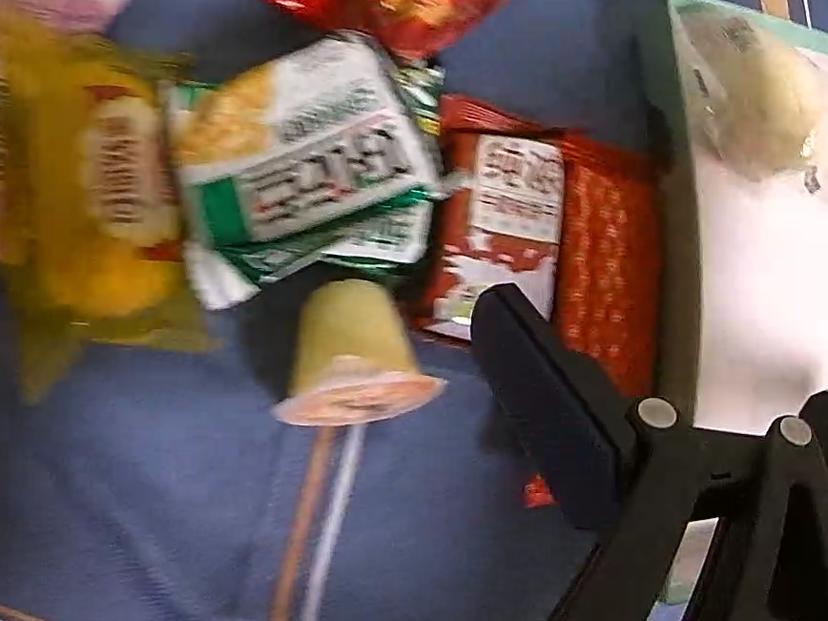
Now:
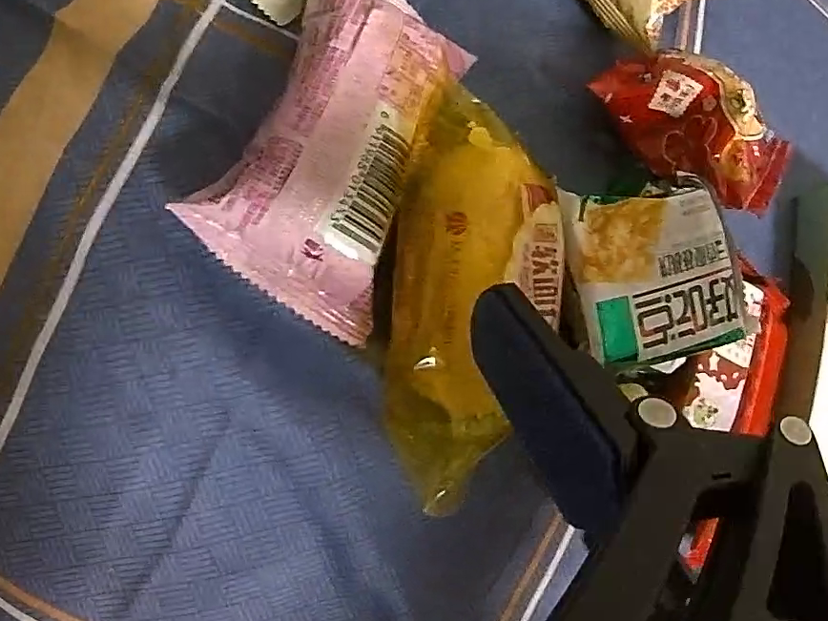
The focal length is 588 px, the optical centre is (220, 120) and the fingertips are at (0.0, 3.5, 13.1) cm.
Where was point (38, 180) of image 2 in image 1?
out of view
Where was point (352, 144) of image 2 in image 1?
out of view
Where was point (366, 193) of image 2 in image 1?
out of view
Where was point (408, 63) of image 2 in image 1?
[15, 20]
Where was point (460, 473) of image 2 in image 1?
[62, 359]
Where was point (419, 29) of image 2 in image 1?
out of view
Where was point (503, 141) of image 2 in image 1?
[84, 57]
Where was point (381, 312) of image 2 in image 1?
[5, 227]
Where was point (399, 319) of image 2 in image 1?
[6, 228]
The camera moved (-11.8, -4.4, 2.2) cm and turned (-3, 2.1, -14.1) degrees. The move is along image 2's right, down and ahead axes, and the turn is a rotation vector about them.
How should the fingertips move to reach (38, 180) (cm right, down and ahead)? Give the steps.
In image 1: out of view, so can't triangulate
Depth by eye ≈ 17.8 cm
Right of the camera ≈ -5.7 cm
Down from the camera ≈ 1.9 cm
Offset = (right, down, depth) - fingertips = (-5.7, 1.9, 17.8) - (0.0, 3.5, 13.1) = (-5.7, -1.6, 4.7) cm
Between the fingers? no
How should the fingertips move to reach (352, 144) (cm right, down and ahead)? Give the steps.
In image 1: out of view, so can't triangulate
Depth by eye ≈ 15.2 cm
Right of the camera = (x - centre x) × depth / focal length = (352 - 220) × 15.2 / 588 = 3.4 cm
Down from the camera = (y - centre y) × depth / focal length = (144 - 120) × 15.2 / 588 = 0.6 cm
Offset = (right, down, depth) - fingertips = (3.4, 0.6, 15.2) - (0.0, 3.5, 13.1) = (3.4, -2.9, 2.1) cm
Between the fingers? no
